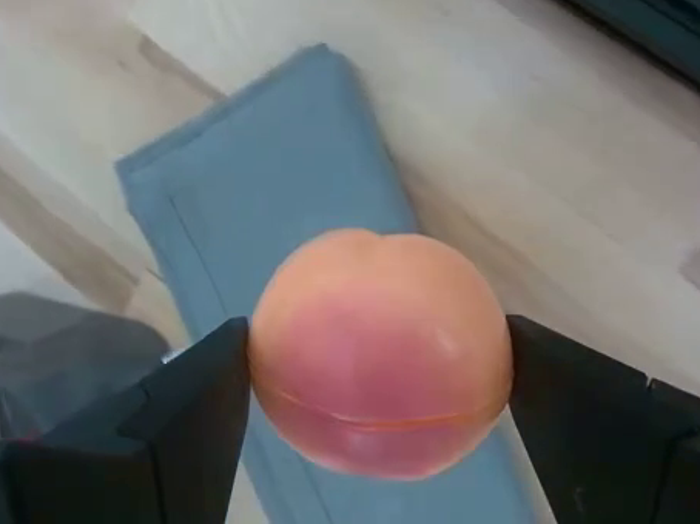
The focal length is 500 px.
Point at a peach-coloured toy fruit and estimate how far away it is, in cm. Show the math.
Position in the image: (383, 373)
Edges: (250, 343), (510, 365)
Apparent size = √((510 - 250)² + (365 - 343)²) = 261 px
Real size ≈ 4.7 cm
Depth = focal length · real size / apparent size = 500 · 4.7 / 261 = 9.0 cm
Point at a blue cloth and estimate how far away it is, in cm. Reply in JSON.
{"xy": [281, 201], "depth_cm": 20.1}
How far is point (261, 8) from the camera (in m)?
0.202
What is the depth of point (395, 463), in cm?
8.6
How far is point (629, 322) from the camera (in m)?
0.181
